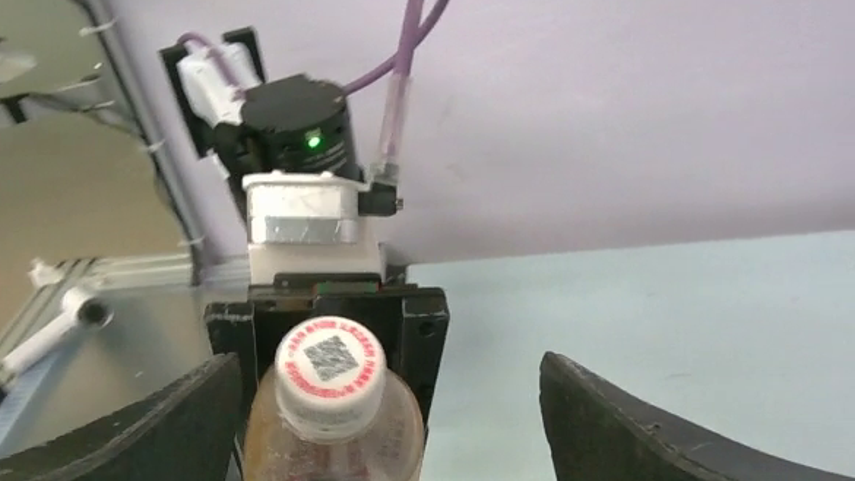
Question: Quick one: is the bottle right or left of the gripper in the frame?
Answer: left

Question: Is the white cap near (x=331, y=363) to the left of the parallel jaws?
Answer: yes

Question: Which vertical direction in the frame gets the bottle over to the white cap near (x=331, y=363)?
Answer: up

